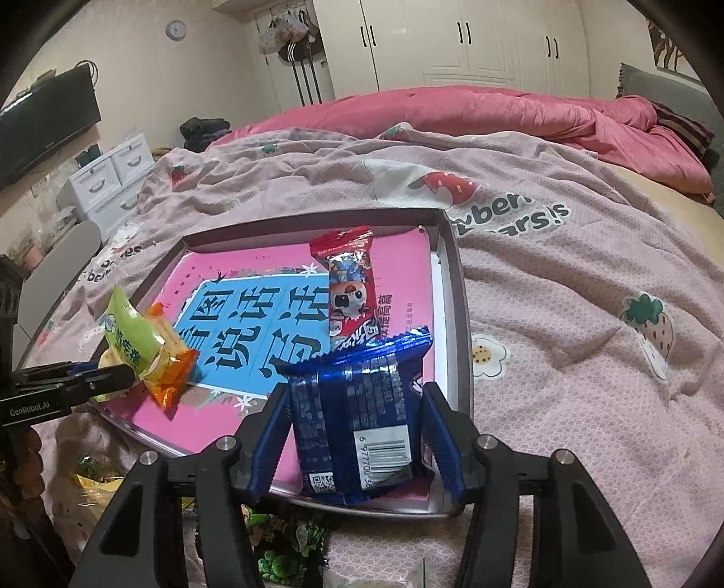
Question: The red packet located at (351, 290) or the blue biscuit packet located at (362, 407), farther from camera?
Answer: red packet

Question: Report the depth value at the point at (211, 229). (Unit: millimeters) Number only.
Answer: 278

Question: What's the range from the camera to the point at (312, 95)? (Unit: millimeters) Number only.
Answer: 2369

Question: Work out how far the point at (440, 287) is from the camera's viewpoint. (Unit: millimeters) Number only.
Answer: 191

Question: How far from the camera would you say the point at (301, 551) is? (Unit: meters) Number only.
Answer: 0.089

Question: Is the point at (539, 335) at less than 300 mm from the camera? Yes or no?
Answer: yes

